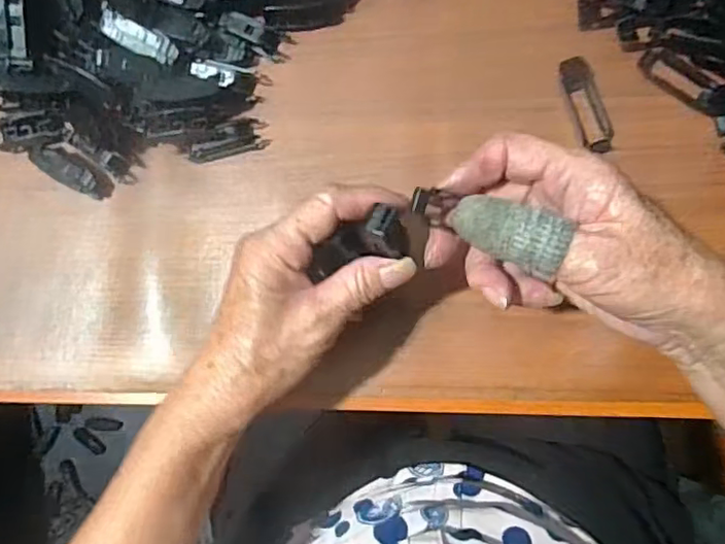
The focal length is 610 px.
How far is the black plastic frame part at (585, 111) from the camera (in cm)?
35.6
